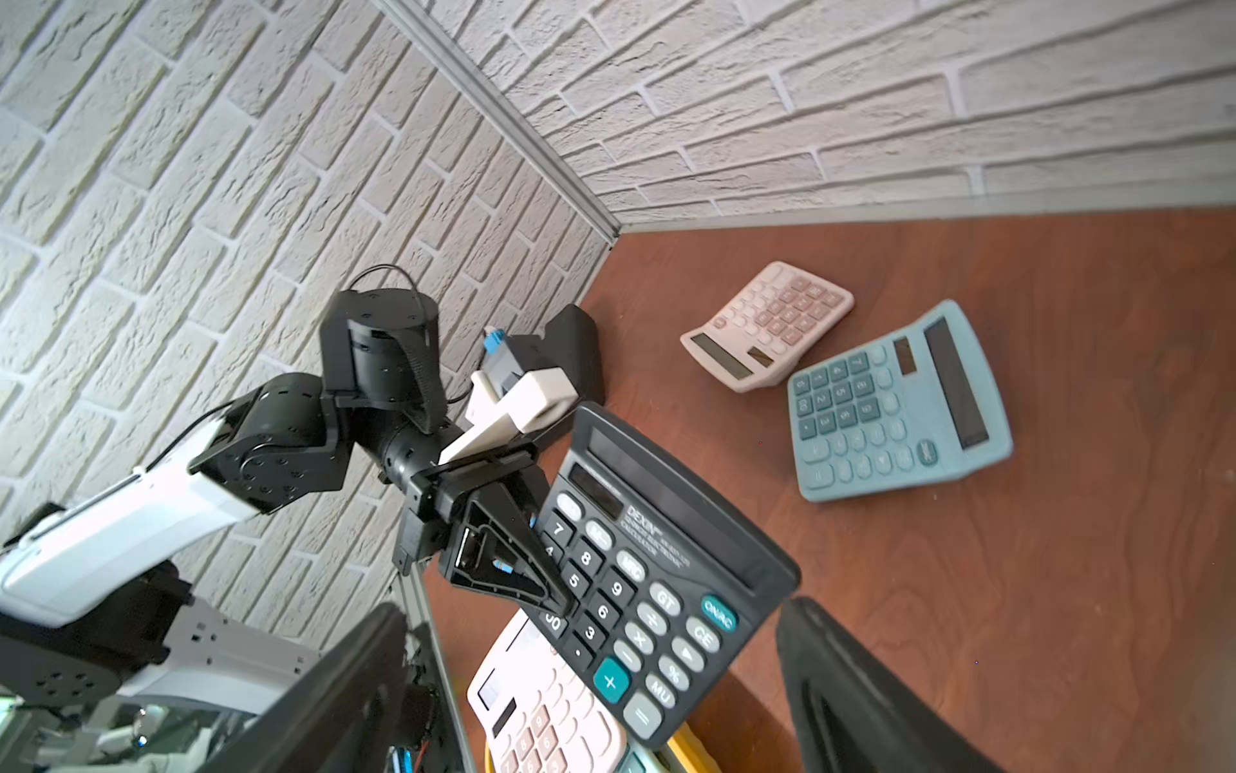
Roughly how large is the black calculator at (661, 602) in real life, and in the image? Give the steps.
True size ≈ 12.7 cm
Opposite edges: (544, 504), (731, 661)
Apparent size = √((731 - 544)² + (661 - 504)²) = 244 px
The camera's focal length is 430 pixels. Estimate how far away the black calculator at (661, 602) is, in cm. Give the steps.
Distance = focal length · true size / apparent size = 430 · 12.7 / 244 = 22.4 cm
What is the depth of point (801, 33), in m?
0.383
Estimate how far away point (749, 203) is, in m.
0.606
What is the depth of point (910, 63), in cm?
35.5
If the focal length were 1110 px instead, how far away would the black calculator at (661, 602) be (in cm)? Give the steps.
Distance = focal length · true size / apparent size = 1110 · 12.7 / 244 = 57.8 cm
